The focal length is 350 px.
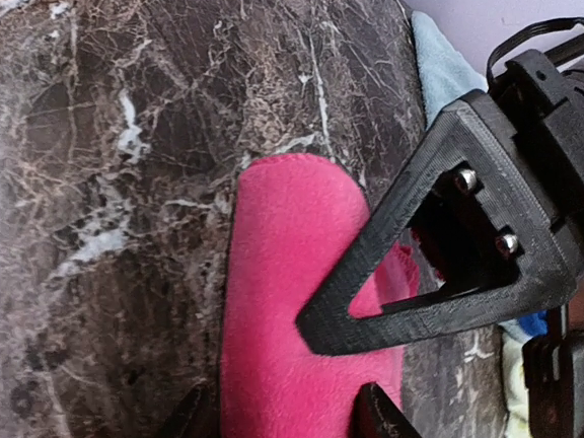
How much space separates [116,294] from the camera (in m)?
0.102

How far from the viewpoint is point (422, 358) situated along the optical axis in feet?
0.653

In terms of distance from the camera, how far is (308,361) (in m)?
0.090

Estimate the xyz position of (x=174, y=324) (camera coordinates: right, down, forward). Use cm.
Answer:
(-4.1, 3.7, 11.2)

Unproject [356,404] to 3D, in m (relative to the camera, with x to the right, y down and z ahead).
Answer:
(0.018, 0.051, 0.086)

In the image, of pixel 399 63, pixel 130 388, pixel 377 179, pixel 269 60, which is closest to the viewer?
pixel 130 388

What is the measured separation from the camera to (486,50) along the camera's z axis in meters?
0.562

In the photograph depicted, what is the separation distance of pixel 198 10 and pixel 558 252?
0.194m

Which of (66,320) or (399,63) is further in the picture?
(399,63)

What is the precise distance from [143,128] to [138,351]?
0.273ft

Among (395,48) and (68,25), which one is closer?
(68,25)

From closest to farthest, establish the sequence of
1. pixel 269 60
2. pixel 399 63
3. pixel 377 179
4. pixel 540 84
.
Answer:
pixel 540 84, pixel 269 60, pixel 377 179, pixel 399 63

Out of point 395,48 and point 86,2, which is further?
point 395,48

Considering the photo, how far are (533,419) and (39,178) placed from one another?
0.218 metres

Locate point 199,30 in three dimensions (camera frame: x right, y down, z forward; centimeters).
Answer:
(-4.7, -9.8, 15.8)

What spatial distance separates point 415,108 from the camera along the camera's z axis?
300 mm

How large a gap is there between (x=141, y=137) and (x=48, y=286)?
2.58 inches

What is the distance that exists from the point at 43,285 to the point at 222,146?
9.2 centimetres

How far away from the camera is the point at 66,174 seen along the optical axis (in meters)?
0.101

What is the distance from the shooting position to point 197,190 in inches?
5.26

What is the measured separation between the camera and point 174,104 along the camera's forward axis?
0.137 m

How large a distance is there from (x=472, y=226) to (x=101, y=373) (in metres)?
0.123

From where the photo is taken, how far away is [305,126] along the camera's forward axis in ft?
0.616
